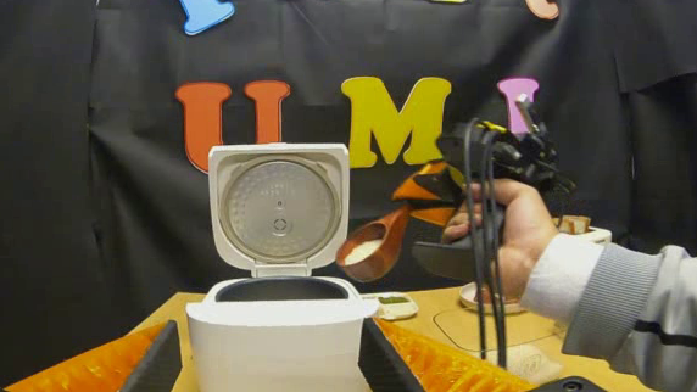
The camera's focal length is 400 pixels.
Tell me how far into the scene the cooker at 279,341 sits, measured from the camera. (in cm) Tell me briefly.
The camera sees the cooker at 279,341 at a depth of 36.1 cm.
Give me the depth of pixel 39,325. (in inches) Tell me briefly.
Pixel 39,325 has a depth from the camera of 26.0 in.
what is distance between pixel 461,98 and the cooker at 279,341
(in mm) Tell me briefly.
The actual distance between pixel 461,98 and the cooker at 279,341 is close to 949 mm.
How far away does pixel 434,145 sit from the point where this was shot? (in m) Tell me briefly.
The z-distance from the camera to pixel 434,145 is 1.087 m.
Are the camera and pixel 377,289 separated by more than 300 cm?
no
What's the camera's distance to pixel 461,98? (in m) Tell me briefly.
From the viewpoint of this photo, pixel 461,98 is 1.075 m away.
